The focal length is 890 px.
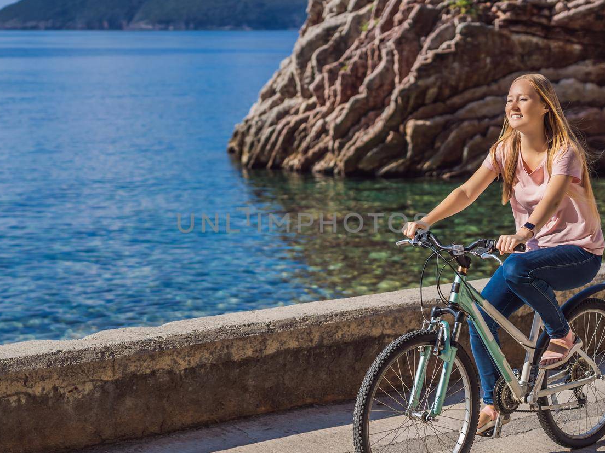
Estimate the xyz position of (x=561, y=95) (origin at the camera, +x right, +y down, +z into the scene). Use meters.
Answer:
(6.81, -3.44, 23.25)

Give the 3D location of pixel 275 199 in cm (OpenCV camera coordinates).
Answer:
(-74, -73, 2429)

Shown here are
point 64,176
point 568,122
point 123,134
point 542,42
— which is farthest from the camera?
point 123,134

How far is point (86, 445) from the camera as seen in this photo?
4.67 metres

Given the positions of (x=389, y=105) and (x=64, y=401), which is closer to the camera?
(x=64, y=401)

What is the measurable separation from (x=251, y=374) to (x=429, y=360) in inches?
47.0

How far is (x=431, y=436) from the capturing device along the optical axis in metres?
4.53

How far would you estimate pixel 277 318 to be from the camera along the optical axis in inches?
201

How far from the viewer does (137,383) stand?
4747 mm

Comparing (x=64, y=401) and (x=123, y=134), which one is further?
(x=123, y=134)

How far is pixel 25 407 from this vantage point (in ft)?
14.7

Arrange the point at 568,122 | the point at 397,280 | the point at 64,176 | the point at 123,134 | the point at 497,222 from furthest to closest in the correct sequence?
the point at 123,134 → the point at 64,176 → the point at 497,222 → the point at 397,280 → the point at 568,122

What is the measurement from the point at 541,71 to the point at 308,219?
24.9 feet

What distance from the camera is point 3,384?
440 centimetres

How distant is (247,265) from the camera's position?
58.4 feet

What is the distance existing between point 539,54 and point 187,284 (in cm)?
1194

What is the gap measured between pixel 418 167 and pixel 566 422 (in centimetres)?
2026

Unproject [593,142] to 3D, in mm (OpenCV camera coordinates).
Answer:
(7900, -2286, 24088)

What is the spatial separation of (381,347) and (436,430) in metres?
1.13

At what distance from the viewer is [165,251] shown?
64.5ft

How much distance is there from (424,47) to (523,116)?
64.1 ft

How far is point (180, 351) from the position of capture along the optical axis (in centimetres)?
482

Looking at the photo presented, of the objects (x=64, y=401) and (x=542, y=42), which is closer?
(x=64, y=401)
